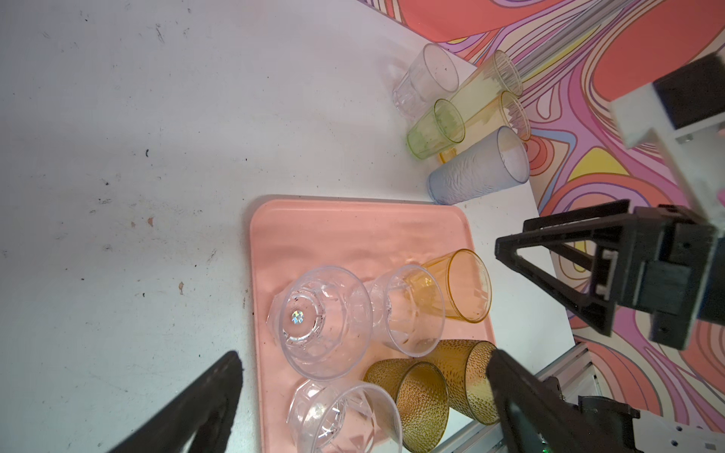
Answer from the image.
true width of the ribbed blue-grey plastic tumbler (mm) = 69
Euclidean the tray at (363,236)–the ribbed blue-grey plastic tumbler at (489,167) (mm) = 198
